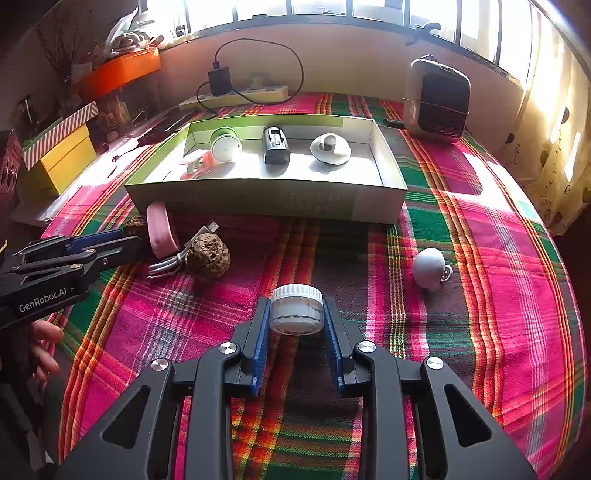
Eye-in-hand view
Looking at this photo, what's the depth of the surface at column 295, row 140? approximately 0.260 m
Find the difference in distance from the camera, the surface at column 331, row 188 versus the surface at column 205, row 272. approximately 0.024 m
From this vantage point, how far off is the surface at column 182, row 208? approximately 0.180 m
